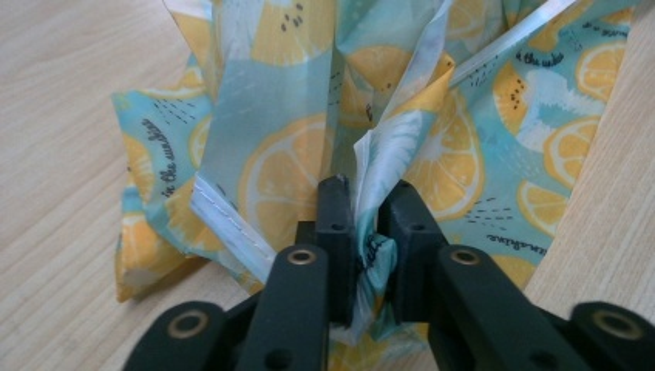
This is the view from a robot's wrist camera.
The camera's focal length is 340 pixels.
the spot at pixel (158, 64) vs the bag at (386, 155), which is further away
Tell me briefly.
The spot at pixel (158, 64) is further away.
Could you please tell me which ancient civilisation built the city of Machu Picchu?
Machu Picchu was built by the Inca civilisation.
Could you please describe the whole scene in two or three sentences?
A black two-fingered gripper is pinching a thin, crinkled sheet or bag of teal material printed with yellow citrus slices and dark lettering. The material fans out from the gripper's jaws over a pale, wood-grained surface.
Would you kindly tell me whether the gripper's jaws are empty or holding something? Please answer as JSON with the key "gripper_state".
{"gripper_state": "holding something"}
